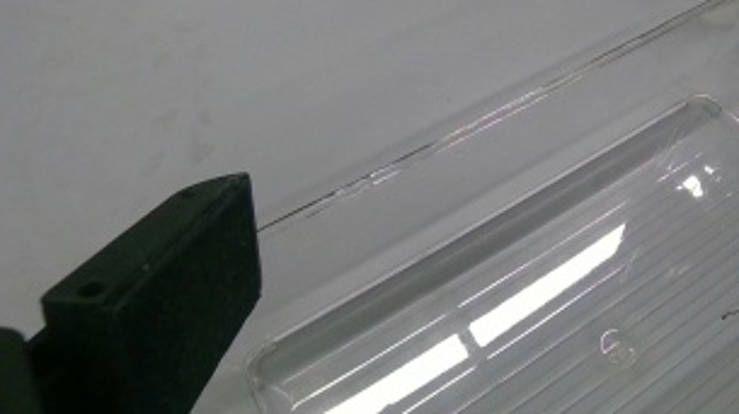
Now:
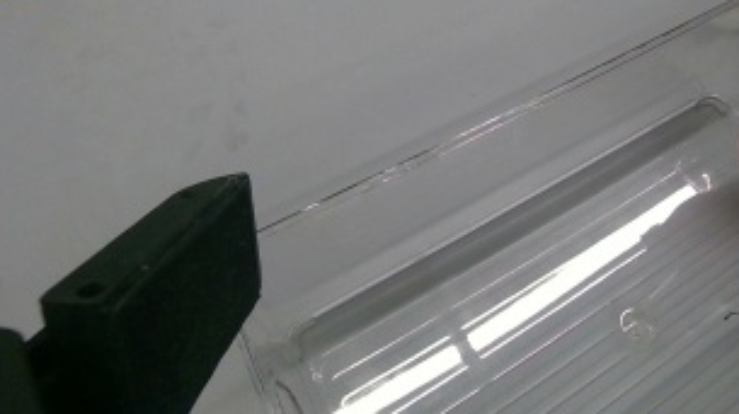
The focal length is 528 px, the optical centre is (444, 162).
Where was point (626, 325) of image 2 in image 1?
[606, 347]
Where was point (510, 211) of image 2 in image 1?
[485, 224]
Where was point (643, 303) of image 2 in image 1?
[624, 323]
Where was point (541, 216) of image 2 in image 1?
[519, 228]
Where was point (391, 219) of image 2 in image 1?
[360, 233]
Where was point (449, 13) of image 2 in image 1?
[426, 12]
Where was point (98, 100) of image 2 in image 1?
[57, 110]
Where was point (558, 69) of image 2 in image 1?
[540, 69]
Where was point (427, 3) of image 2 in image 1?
[404, 2]
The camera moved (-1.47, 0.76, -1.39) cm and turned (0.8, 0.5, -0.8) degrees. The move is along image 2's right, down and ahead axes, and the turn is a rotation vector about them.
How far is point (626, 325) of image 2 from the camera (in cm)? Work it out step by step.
Same point in image 1: (606, 347)
Lens distortion: small
With the camera's turn undone = (606, 347) rotated by (-0.8, -0.5, 0.8) degrees = (599, 357)
Shift in y = 357 - 325 = 32 px
Pixels from centre = 357 - 162 = 195 px
Depth = (focal length × move down - pixels from centre × move ahead) / shift = (528 × 0.76 - 195 × (-1.39)) / 32 = (401.28 - (-271.05)) / 32 = 672.33 / 32 = 21.0 cm
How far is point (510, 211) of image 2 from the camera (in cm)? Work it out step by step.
Same point in image 1: (485, 224)
Lens distortion: small
With the camera's turn undone = (485, 224) rotated by (-0.8, -0.5, 0.8) degrees = (480, 232)
Shift in x = 480 - 510 = -30 px
Pixels from centre = 480 - 444 = 36 px
Depth = (focal length × move right - pixels from centre × move ahead) / shift = (528 × (-1.47) - 36 × (-1.39)) / (-30) = (-776.16 - (-50.04)) / (-30) = -726.12 / (-30) = 24.2 cm
